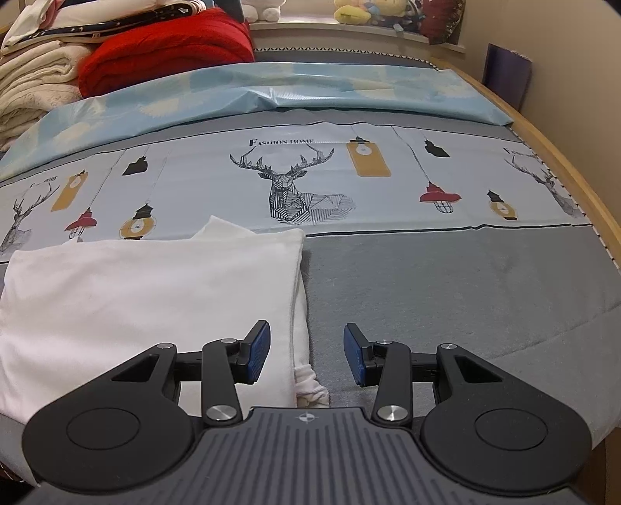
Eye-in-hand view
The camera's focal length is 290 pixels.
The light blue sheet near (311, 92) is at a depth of 652 millimeters.
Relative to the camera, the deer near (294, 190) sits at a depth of 431 millimeters.
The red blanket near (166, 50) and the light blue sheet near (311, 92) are 434 millimeters apart.
